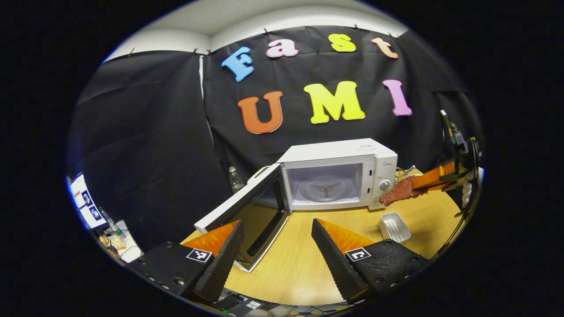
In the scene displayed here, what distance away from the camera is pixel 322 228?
119mm

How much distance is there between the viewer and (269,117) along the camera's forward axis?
81.3 cm

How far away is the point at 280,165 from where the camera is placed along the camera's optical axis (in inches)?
17.38

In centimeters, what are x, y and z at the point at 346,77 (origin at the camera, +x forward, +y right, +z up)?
(64.8, 40.4, 57.6)

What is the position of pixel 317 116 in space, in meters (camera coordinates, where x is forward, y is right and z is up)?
(0.766, 0.215, 0.297)

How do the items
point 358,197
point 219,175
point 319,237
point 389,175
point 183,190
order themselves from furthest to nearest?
point 219,175 → point 183,190 → point 358,197 → point 389,175 → point 319,237

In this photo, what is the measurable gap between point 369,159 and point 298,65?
0.758 m

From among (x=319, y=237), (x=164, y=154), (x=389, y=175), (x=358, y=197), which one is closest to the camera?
(x=319, y=237)

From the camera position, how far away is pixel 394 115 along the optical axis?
0.613 metres

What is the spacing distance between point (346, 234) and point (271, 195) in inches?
12.64

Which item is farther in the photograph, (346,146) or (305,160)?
(346,146)

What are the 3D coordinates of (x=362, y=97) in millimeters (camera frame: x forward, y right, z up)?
(662, 491, 431)

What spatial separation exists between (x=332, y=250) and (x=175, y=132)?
0.943 m

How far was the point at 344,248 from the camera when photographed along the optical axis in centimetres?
7.9

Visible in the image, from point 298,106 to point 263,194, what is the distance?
2.104ft

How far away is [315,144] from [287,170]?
9.77 inches

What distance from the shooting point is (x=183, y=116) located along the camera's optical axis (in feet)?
2.278

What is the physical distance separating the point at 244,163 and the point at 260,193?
1.997ft

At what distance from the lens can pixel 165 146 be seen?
62.9cm

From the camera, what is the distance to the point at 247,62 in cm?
72.2

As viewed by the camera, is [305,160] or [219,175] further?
[219,175]

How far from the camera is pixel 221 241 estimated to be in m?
0.092

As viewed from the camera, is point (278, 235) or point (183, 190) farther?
point (183, 190)
